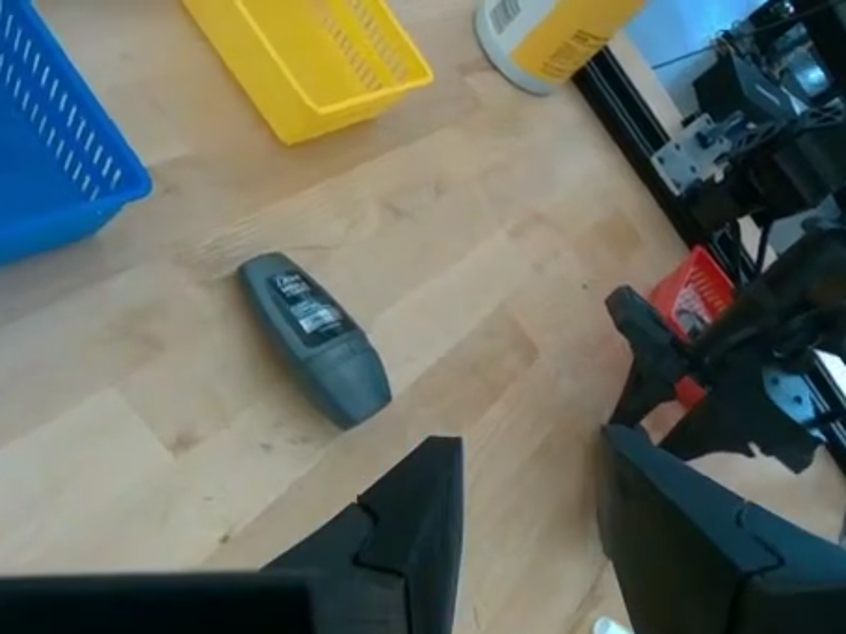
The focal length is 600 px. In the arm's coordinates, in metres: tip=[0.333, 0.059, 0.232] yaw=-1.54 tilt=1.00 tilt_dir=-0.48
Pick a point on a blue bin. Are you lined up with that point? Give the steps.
Blue bin: at (13, 168)
Where the gripper would land if lowered vertically: (185, 571)
Offset right in the picture: about -0.120 m
Offset up in the picture: about 0.177 m
Picture right, in the arm's axes = (cos(yaw), sin(yaw)) = (cos(-1.54), sin(-1.54)) = (0.031, -1.000)
Picture up, in the arm's axes = (-sin(yaw), cos(yaw)) = (1.000, 0.031)
Move = offset right * picture right + offset up * picture up = -0.120 * (0.031, -1.000) + 0.177 * (1.000, 0.031) = (0.173, 0.125) m
New position = tip + move = (0.333, 0.059) + (0.173, 0.125) = (0.506, 0.184) m
Length of the move = sqrt(0.173^2 + 0.125^2) = 0.213 m
Lined up (within 0.02 m)? 0.213 >= 0.02, so no
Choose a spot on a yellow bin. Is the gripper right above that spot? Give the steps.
Yellow bin: at (324, 58)
Where the gripper would land if lowered vertically: (185, 571)
Offset right in the picture: about 0.018 m
Offset up in the picture: about 0.350 m
Picture right, in the arm's axes = (cos(yaw), sin(yaw)) = (cos(-1.54), sin(-1.54)) = (0.031, -1.000)
Picture up, in the arm's axes = (-sin(yaw), cos(yaw)) = (1.000, 0.031)
Move = offset right * picture right + offset up * picture up = 0.018 * (0.031, -1.000) + 0.350 * (1.000, 0.031) = (0.351, -0.007) m
New position = tip + move = (0.333, 0.059) + (0.351, -0.007) = (0.684, 0.052) m
Length of the move = sqrt(0.351^2 + (-0.007)^2) = 0.351 m
Lined up (within 0.02 m)? 0.351 >= 0.02, so no
